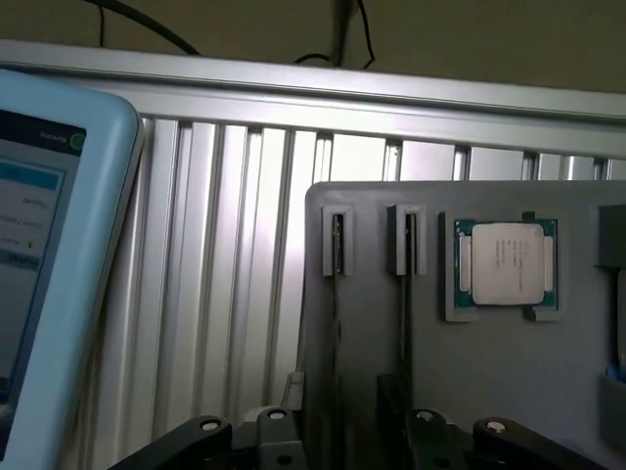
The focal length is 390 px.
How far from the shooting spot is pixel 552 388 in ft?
0.686

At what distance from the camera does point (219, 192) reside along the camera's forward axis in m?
0.217

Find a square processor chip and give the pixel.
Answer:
(504, 262)

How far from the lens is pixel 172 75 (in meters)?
0.216

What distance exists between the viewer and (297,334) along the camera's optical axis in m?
0.217

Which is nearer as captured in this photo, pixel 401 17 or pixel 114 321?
pixel 114 321

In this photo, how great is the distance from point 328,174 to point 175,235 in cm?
9.3

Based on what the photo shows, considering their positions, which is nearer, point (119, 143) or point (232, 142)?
point (119, 143)

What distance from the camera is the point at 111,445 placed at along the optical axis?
0.216 m

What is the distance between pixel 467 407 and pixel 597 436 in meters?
0.073

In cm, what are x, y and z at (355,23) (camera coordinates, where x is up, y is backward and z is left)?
(58.8, -103.8, -11.7)

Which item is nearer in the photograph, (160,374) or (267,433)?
(267,433)

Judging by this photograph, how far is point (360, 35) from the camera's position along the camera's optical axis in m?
1.051

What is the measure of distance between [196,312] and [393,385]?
0.127 meters

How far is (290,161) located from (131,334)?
0.133 metres

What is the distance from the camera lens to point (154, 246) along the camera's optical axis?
21.7cm

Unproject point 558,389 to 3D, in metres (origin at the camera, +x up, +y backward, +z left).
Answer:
(-0.082, -0.209, -0.136)

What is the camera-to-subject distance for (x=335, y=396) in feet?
0.684
